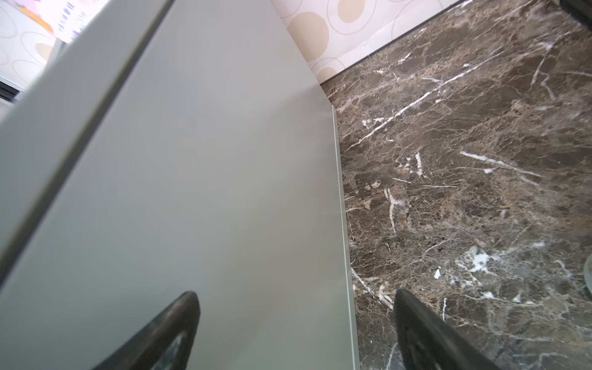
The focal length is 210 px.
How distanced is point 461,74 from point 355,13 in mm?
262

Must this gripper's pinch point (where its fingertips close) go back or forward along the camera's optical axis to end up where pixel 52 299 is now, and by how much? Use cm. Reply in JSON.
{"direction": "back", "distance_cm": 1.7}

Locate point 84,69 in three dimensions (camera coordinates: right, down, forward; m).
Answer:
(-0.102, -0.051, 0.100)

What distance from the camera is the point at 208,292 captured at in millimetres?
131

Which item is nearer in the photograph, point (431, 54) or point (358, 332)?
point (358, 332)

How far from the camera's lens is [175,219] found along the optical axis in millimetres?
123

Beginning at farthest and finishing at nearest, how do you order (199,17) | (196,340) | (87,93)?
(199,17) → (196,340) → (87,93)

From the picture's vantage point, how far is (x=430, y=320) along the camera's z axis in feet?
0.235

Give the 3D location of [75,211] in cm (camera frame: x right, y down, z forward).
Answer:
(-9.3, 1.1, 8.7)

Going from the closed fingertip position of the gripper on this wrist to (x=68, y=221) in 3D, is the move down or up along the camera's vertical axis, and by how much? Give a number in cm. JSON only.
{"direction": "up", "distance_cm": 3.6}

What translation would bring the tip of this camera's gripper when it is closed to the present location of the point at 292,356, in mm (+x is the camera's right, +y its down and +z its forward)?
(-2, 92, 88)

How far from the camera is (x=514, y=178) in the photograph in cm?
25.9

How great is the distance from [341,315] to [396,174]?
0.220m

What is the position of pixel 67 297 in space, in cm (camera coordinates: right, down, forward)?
(-8.9, 4.2, 8.1)

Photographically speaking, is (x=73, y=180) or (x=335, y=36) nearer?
(x=73, y=180)

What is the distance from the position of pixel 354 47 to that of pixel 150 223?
57.8 centimetres

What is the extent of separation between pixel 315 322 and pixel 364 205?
0.637 ft

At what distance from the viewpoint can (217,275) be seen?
0.456ft

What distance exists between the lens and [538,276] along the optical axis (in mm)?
217

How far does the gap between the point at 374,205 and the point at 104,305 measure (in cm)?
33.5

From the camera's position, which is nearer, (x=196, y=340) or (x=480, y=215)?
(x=196, y=340)

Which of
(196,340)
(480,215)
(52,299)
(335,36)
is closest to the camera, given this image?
(52,299)

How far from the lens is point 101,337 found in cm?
8.7

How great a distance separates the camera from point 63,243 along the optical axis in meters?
0.083

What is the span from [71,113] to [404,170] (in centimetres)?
37.4

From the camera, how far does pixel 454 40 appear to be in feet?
1.258

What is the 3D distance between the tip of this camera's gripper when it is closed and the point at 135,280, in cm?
7.8
